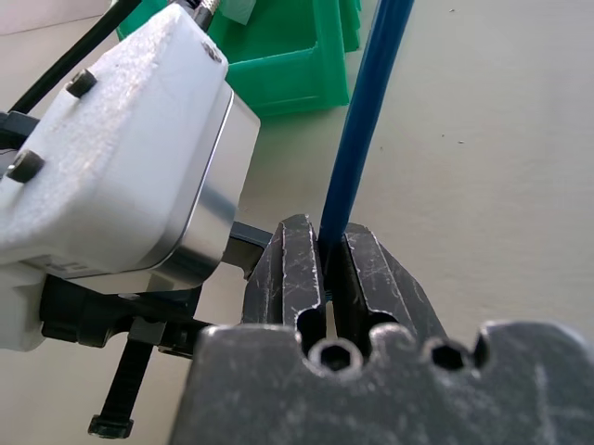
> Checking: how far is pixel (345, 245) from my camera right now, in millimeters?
81 mm
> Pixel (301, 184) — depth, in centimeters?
18.7 cm
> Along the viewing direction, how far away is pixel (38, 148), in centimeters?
6.7 cm
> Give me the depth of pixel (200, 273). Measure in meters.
0.063 m
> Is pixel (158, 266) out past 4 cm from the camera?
Yes
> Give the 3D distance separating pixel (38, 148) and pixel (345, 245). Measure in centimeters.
6.3 cm
